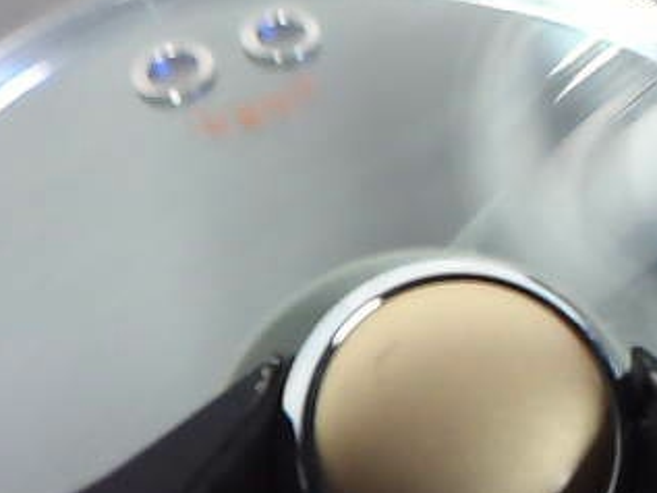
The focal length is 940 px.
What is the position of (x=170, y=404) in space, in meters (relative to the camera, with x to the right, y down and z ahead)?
(-0.028, 0.029, 0.179)

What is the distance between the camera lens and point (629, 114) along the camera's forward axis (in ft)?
0.597

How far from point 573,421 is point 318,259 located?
82 millimetres

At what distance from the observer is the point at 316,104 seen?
0.186m

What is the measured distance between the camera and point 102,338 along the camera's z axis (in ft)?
0.595

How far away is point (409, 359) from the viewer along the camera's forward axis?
0.113 meters

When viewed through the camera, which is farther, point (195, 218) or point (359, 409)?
point (195, 218)

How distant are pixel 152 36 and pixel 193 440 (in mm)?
102

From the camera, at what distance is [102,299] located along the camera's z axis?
182mm

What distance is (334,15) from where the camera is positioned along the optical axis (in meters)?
0.188

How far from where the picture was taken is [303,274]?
0.182 meters

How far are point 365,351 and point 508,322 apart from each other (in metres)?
0.018

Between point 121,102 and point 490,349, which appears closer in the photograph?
point 490,349

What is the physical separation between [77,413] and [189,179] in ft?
0.153

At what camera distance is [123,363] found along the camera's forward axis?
7.12 inches

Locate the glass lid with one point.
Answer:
(94, 233)

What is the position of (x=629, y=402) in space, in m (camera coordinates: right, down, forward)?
(0.038, 0.020, 0.118)
